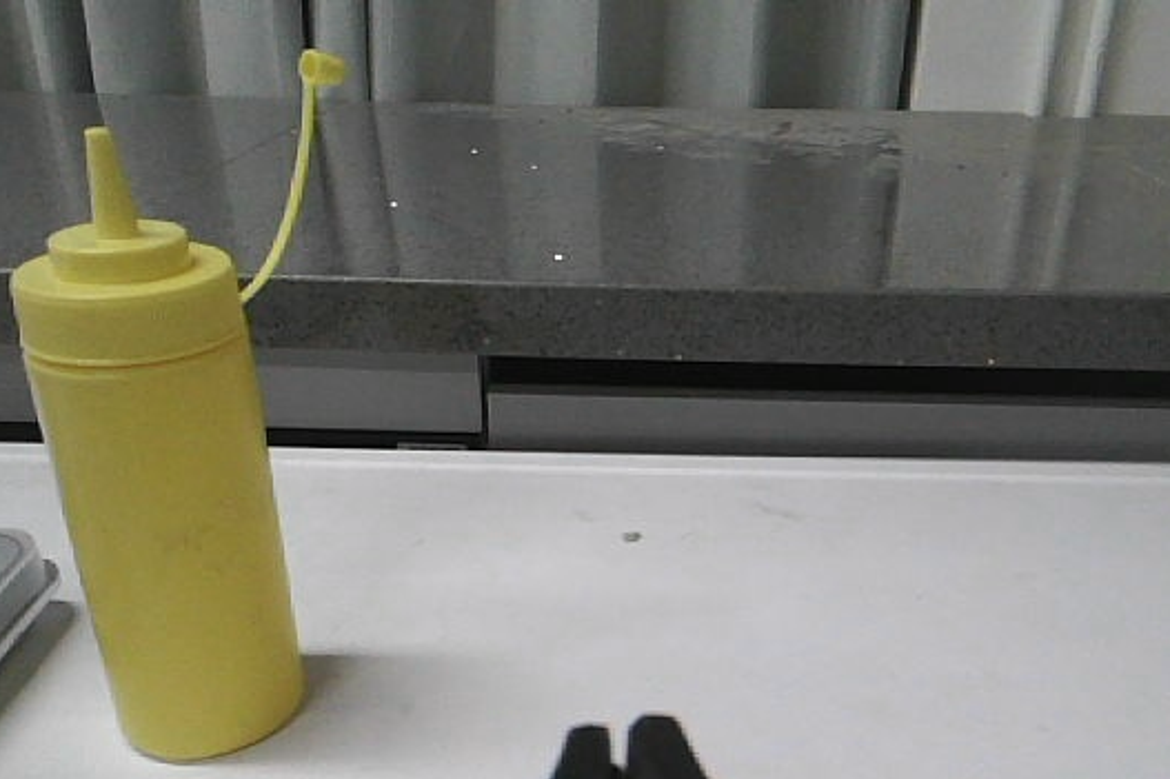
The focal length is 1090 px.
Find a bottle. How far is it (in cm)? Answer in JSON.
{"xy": [136, 353], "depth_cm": 30.7}
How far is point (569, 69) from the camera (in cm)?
109.5
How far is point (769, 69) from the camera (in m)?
1.086
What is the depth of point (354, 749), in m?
0.381
